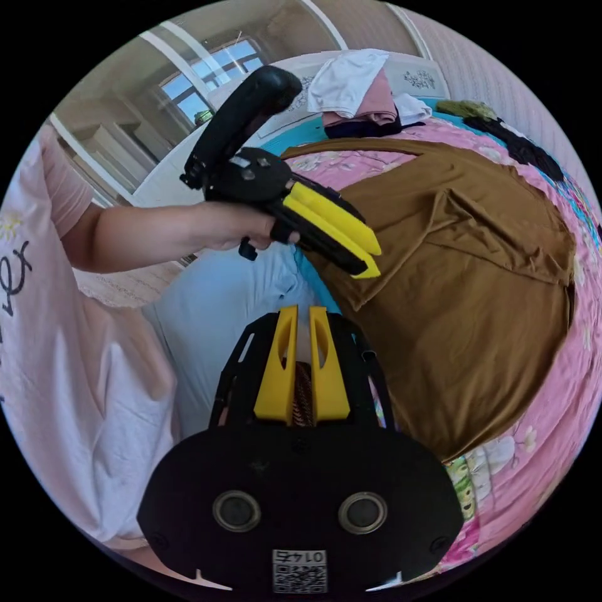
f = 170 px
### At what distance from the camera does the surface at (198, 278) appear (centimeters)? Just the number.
25.6

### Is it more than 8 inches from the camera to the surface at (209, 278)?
yes

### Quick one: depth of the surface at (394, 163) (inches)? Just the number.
10.8

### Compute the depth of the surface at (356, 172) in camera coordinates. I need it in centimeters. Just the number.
31.3

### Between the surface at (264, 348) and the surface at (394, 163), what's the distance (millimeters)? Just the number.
441

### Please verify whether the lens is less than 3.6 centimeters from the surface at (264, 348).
no

